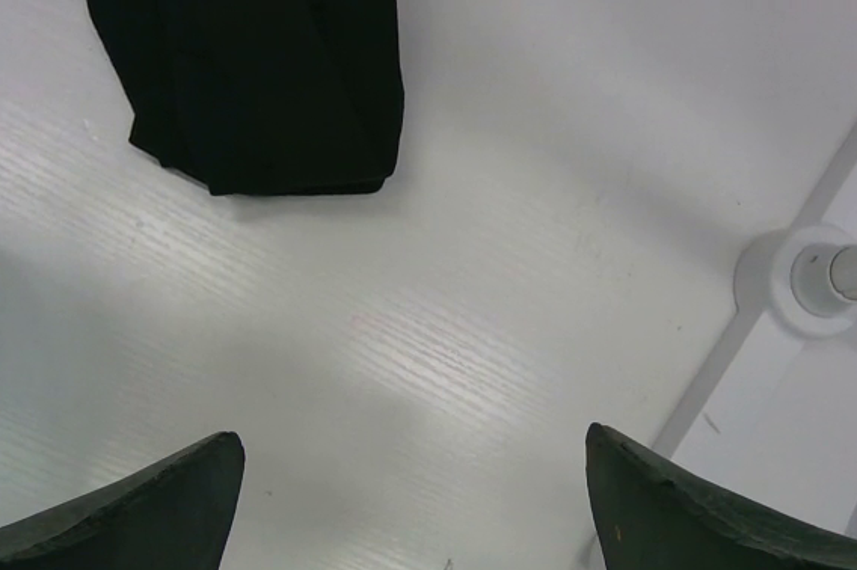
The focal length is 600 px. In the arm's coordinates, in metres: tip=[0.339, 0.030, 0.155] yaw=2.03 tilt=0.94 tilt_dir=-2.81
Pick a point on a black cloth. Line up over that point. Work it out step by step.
Black cloth: at (260, 97)
Where the gripper would land: (376, 424)
Gap right in the image ≈ -0.047 m
Gap up in the image ≈ 0.127 m
Image right, in the arm's axes = (cos(yaw), sin(yaw)) = (cos(2.03), sin(2.03)) = (-0.443, 0.896)
Image up, in the arm's axes = (-sin(yaw), cos(yaw)) = (-0.896, -0.443)
Move = gap right × image right + gap up × image up = -0.047 × (-0.443, 0.896) + 0.127 × (-0.896, -0.443) = (-0.093, -0.098) m
Target = tip + move = (0.339, 0.030) + (-0.093, -0.098) = (0.246, -0.068) m
Distance to move = √((-0.093)² + (-0.098)²) = 0.135 m
Already lined up (within 0.02 m)? 0.135 ≥ 0.02, so no
